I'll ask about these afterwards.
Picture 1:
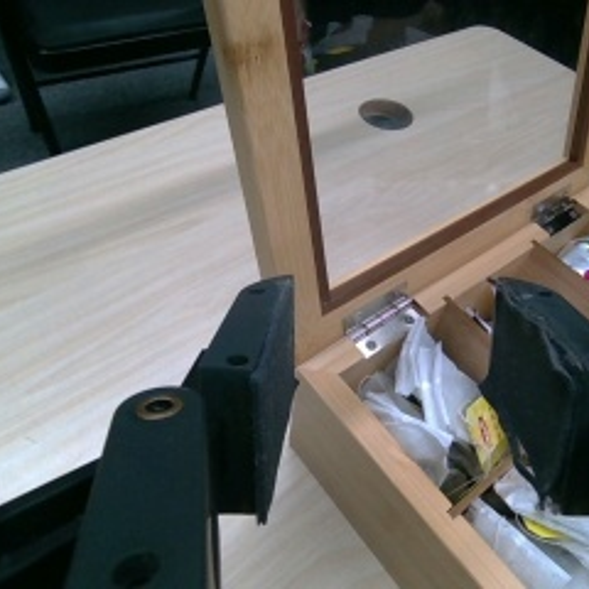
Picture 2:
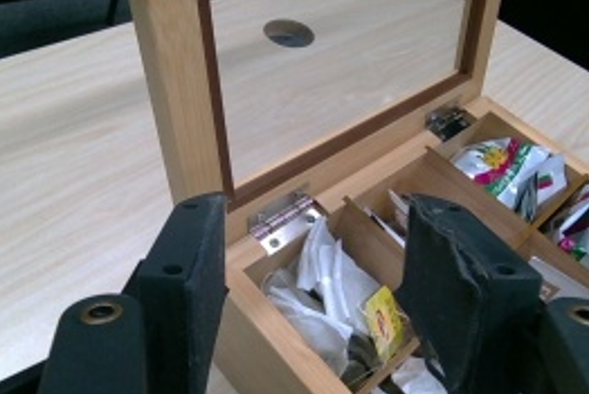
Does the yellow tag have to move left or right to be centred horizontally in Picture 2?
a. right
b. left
b.
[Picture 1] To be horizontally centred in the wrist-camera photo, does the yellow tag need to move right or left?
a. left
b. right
a.
